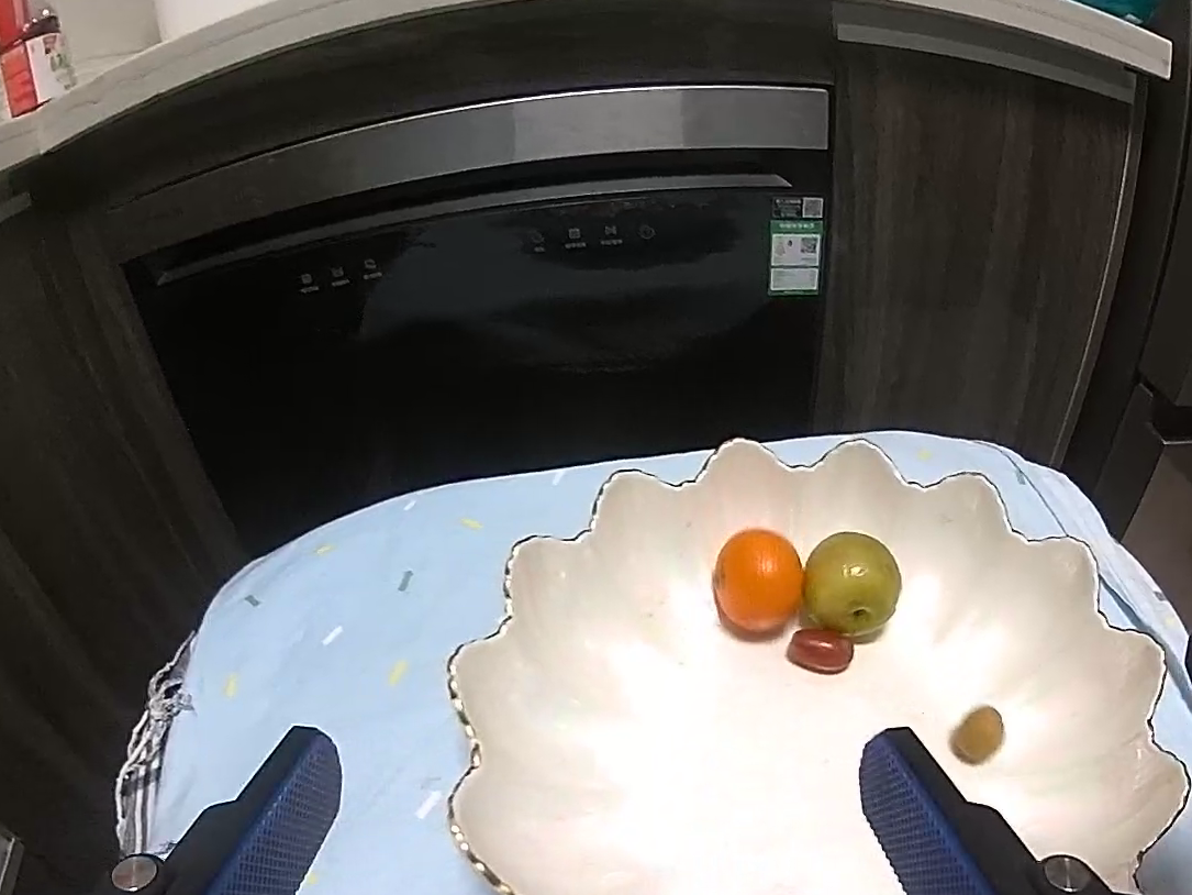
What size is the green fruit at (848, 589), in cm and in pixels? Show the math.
Real size ≈ 4.6 cm
Edge pixels: (835, 630), (867, 535)
Size in pixels = √((867 - 835)² + (630 - 535)²) = 100 px
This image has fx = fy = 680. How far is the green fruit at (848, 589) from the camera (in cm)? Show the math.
Depth = focal length × real size / size in pixels = 680 × 4.6 / 100 = 31.3 cm
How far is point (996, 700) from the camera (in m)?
0.27
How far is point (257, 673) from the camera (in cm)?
32.5
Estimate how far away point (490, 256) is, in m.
0.48
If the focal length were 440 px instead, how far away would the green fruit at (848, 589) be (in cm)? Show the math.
Depth = focal length × real size / size in pixels = 440 × 4.6 / 100 = 20.2 cm
